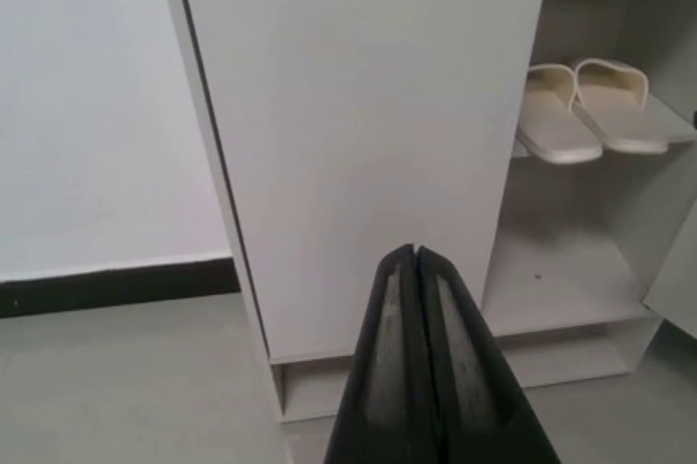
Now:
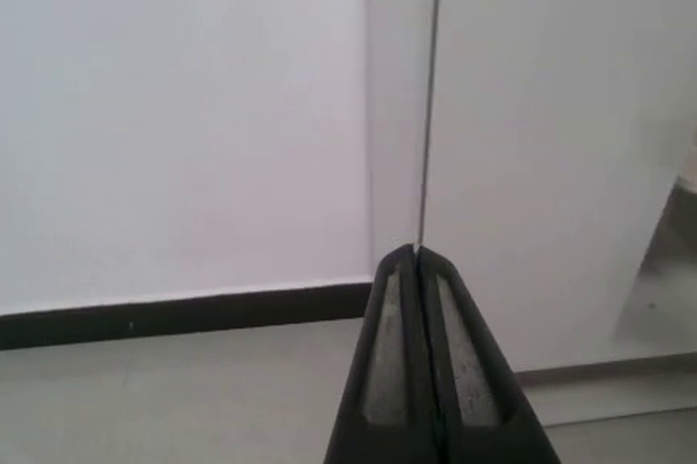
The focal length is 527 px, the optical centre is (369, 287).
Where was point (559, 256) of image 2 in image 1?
[393, 232]
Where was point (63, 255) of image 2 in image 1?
out of view
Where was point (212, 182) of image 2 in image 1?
[69, 155]
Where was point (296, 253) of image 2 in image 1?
[175, 227]
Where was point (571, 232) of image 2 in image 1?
[401, 207]
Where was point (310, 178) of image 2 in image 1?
[175, 148]
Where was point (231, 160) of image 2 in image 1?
[85, 131]
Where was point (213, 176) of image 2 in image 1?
[69, 148]
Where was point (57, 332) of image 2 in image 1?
out of view
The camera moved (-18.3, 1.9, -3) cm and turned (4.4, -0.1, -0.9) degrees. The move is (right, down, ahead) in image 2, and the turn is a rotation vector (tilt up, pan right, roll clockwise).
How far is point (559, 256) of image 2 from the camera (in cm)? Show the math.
Match in image 1: (393, 232)
Lens distortion: small
Corrected for the turn = (393, 232) rotated by (-4.4, 0.1, 0.9) degrees = (394, 273)
Shift in x = 394 − 559 = -165 px
Pixels from centre = 394 − 369 = 25 px
Depth = (focal length × move right − pixels from centre × move ahead) ÷ shift = (527 × (-18.3) − 25 × (-3)) ÷ (-165) = (-9644.1 − (-75)) ÷ (-165) = -9569.1 ÷ (-165) = 58.0 cm
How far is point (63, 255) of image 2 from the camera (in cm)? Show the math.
Match in image 1: out of view, so can't triangulate
Estimated depth ≈ 79.7 cm
